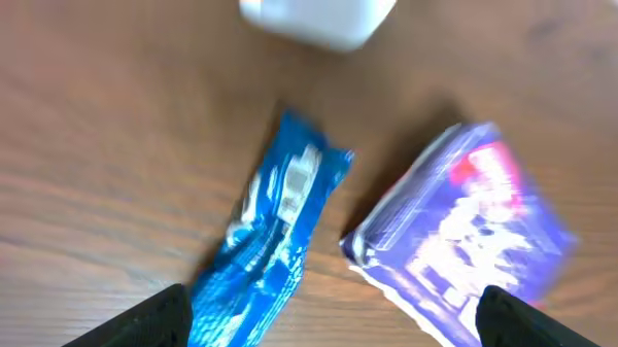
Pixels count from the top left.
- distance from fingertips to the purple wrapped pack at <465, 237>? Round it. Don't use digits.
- fifteen centimetres
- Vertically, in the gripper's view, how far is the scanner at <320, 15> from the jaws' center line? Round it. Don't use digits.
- up by eight centimetres
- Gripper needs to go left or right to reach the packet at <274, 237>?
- left
